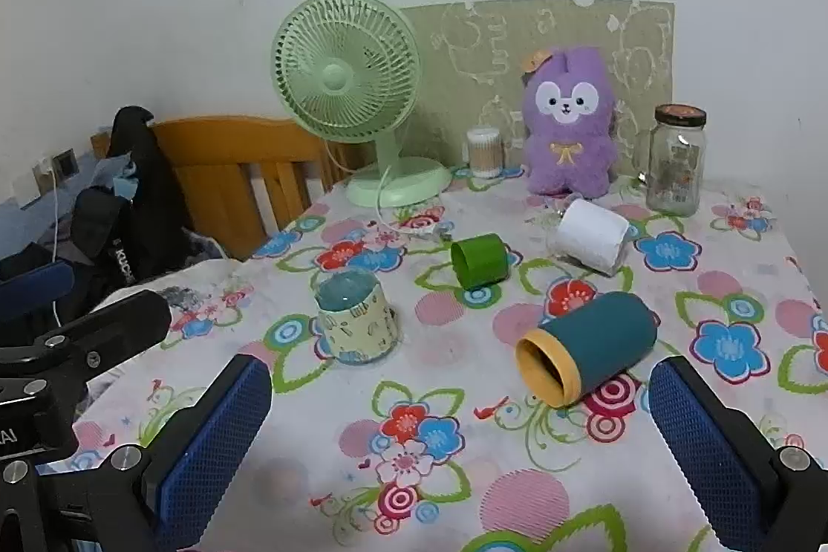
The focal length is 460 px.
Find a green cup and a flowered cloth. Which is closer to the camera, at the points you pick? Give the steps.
Green cup: pixel (481, 258), depth ≈ 47.0 cm
Flowered cloth: pixel (411, 520), depth ≈ 26.1 cm
Compare the depths: 26.1 < 47.0
Closer: flowered cloth
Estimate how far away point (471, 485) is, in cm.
28.4
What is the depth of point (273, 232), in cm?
104.0
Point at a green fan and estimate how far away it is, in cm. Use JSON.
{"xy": [344, 54], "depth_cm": 55.2}
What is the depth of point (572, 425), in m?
0.320
